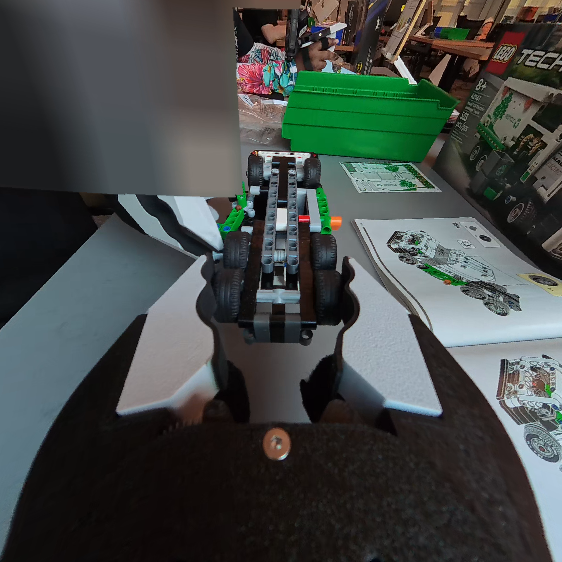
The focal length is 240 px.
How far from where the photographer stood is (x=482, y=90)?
35.0 cm

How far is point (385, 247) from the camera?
0.932ft

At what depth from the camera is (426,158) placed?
488 millimetres

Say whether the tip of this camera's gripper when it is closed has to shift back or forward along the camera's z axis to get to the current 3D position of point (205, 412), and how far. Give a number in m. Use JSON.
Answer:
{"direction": "back", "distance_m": 0.094}

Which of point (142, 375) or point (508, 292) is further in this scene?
point (508, 292)

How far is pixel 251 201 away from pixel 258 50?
1.018 metres

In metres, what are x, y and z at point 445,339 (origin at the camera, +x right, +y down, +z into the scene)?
(0.136, 0.049, 0.196)

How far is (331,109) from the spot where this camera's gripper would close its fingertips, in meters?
0.395

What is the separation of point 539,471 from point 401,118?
0.484 metres

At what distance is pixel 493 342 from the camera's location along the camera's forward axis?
201mm

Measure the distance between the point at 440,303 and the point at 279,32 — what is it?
2599mm

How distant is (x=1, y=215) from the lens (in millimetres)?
219

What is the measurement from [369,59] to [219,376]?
4.957 ft

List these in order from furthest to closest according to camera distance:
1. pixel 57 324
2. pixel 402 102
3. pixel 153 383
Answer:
pixel 402 102 → pixel 57 324 → pixel 153 383

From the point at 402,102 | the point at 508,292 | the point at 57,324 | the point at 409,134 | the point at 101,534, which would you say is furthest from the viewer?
the point at 409,134

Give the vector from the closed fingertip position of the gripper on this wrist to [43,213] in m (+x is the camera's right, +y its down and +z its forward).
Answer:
(-0.250, -0.056, 0.097)

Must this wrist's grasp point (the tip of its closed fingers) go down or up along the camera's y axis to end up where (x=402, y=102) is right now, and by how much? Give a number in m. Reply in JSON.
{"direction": "up", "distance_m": 0.282}

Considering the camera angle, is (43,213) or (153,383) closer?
(153,383)

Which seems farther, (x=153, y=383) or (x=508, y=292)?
(x=508, y=292)

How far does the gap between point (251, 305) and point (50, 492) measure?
0.087 metres

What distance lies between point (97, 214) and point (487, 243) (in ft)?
1.895

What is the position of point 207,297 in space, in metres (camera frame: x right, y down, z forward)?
(-0.031, 0.007, 0.101)

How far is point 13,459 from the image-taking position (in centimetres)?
14.2

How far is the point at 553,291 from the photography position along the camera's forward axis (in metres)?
0.225

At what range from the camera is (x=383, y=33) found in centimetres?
122.2

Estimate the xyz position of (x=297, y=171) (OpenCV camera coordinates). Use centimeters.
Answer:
(1.5, -10.2, 21.8)

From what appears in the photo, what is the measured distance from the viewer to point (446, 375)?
0.221ft
